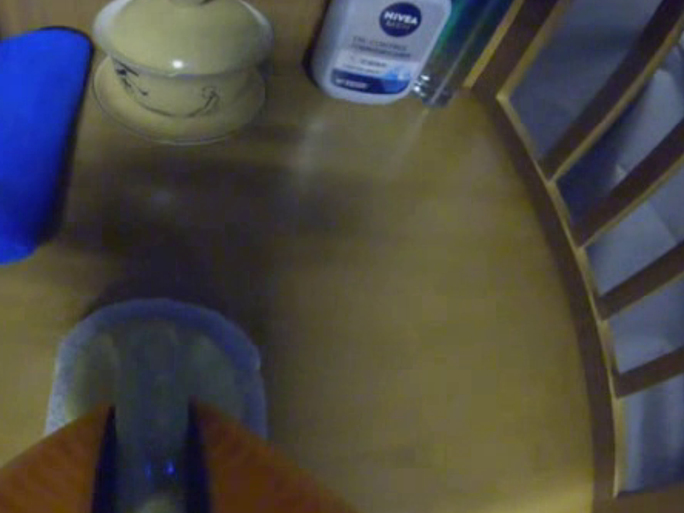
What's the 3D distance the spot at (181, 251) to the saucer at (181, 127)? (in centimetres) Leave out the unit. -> 7.2
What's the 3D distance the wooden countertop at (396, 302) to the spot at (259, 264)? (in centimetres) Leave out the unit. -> 6.7
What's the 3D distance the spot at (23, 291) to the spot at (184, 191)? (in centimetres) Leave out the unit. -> 9.2
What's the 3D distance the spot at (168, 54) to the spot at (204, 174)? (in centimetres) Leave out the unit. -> 7.1
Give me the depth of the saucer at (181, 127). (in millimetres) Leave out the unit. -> 227
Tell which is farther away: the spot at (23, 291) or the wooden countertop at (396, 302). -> wooden countertop at (396, 302)
